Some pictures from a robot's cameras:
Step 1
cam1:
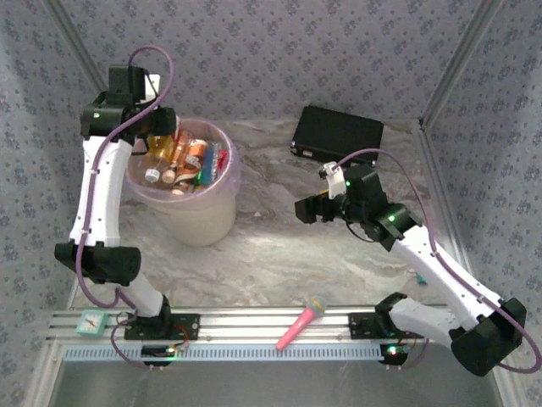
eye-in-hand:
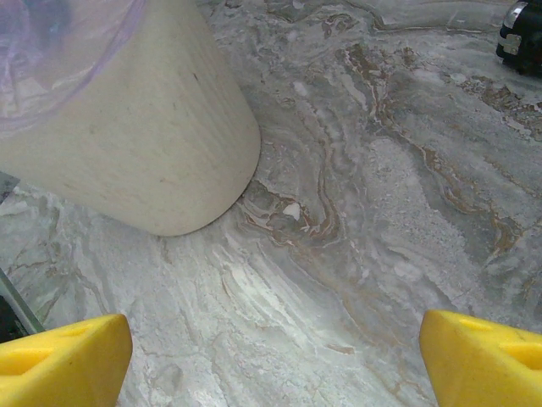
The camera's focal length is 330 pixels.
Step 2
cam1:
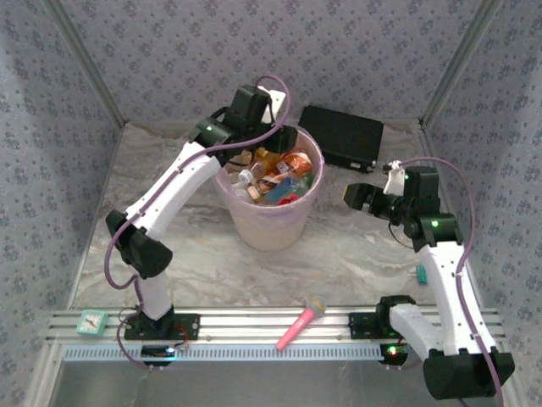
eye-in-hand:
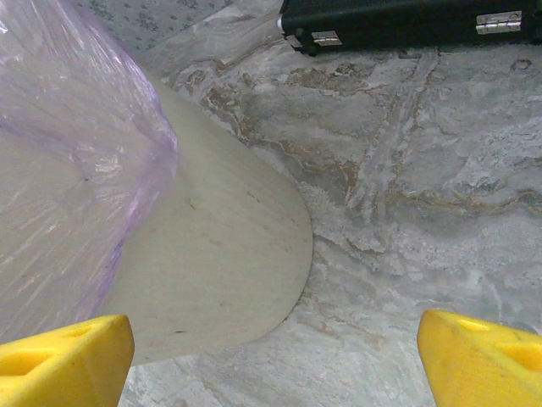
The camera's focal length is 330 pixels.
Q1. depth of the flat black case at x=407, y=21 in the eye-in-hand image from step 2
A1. 316 mm

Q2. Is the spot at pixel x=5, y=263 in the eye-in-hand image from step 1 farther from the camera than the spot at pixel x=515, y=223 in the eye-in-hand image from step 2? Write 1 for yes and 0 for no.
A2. 1

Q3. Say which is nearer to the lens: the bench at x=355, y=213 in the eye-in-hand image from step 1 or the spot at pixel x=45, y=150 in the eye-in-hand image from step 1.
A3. the spot at pixel x=45, y=150 in the eye-in-hand image from step 1

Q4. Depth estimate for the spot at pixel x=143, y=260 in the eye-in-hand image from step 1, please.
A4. 420 mm

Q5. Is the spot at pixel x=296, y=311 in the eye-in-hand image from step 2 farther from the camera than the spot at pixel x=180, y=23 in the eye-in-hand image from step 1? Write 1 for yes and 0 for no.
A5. 1

